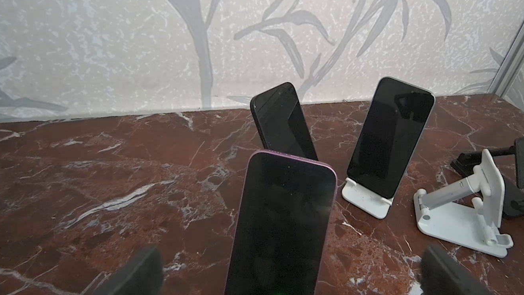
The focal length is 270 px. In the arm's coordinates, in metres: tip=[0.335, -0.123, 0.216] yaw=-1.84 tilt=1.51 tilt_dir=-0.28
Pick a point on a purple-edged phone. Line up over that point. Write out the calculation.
Purple-edged phone: at (283, 222)
Where the gripper would land: below the picture
Gap right in the picture ≈ 0.004 m
Gap up in the picture ≈ 0.080 m
Picture right, in the arm's axes = (cos(yaw), sin(yaw)) = (cos(-1.84), sin(-1.84)) = (-0.266, -0.964)
Picture up, in the arm's axes = (-sin(yaw), cos(yaw)) = (0.964, -0.266)
Move = gap right · picture right + gap up · picture up = 0.004 · (-0.266, -0.964) + 0.080 · (0.964, -0.266) = (0.076, -0.025) m
Target = tip + move = (0.335, -0.123) + (0.076, -0.025) = (0.411, -0.148) m
Length of the move = √(0.076² + (-0.025)²) = 0.080 m
Lined up before the move (within 0.02 m)? 0.080 ≥ 0.02, so no
